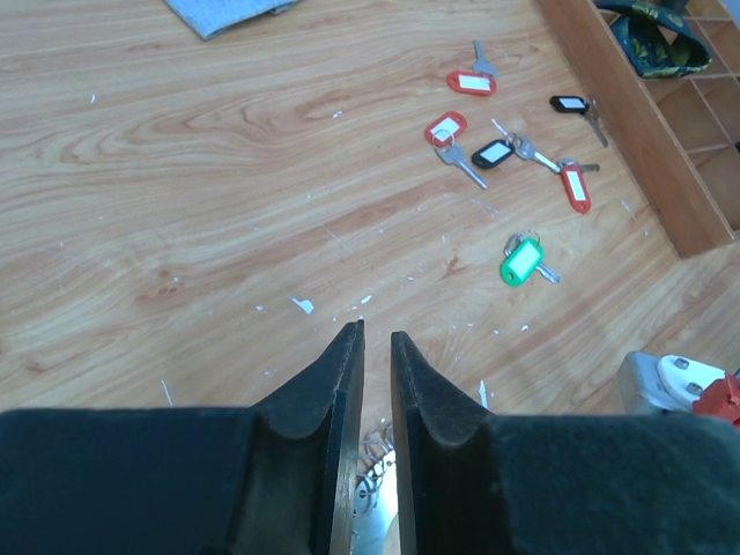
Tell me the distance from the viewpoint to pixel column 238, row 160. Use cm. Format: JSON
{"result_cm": 30.9}

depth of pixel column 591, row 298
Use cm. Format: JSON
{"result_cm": 37.3}

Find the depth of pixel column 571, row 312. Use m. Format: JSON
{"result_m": 0.361}

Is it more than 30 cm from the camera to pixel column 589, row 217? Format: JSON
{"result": true}

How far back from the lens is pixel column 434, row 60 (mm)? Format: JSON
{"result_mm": 414}

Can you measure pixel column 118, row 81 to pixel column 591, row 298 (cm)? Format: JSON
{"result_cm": 38.9}

